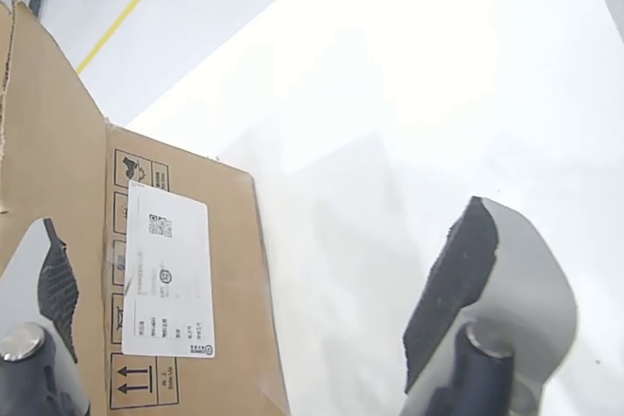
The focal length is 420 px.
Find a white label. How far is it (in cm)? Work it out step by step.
Position in the image: (168, 283)
Edges: (168, 356), (174, 194)
Size in pixels = √((174 − 168)² + (356 − 194)²) = 162 px
Real size ≈ 12.9 cm
Distance from the camera = focal length × real size / size in pixels = 420 × 12.9 / 162 = 33.4 cm
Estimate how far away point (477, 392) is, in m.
0.068
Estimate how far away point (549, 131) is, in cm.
23.5
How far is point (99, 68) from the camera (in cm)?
276.8
